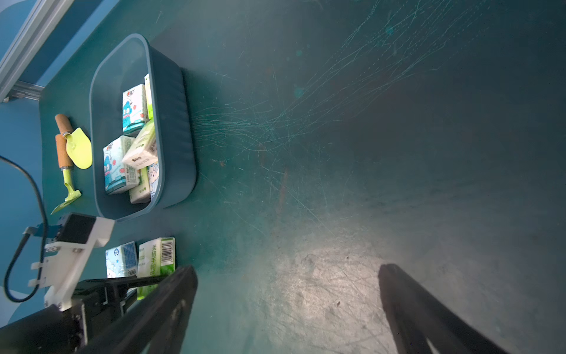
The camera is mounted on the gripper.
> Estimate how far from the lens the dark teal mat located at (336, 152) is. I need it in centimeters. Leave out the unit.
21.8
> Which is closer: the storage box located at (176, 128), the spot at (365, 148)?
spot at (365, 148)
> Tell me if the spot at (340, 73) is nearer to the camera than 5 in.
Nope
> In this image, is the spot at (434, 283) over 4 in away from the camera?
Yep
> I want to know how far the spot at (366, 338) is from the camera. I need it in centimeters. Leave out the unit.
19.4
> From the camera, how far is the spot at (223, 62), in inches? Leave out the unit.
11.8
